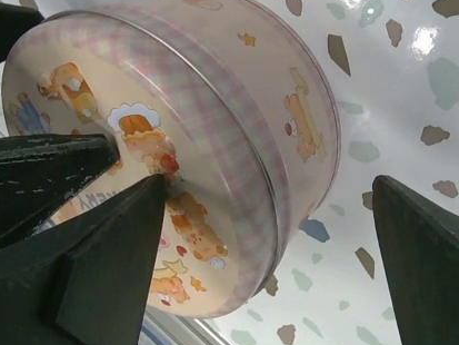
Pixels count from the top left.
<question>Give the straight-line distance between the round tin lid located at (81, 74) and the tool tip. (Unit: cm)</question>
<answer>7.3cm</answer>
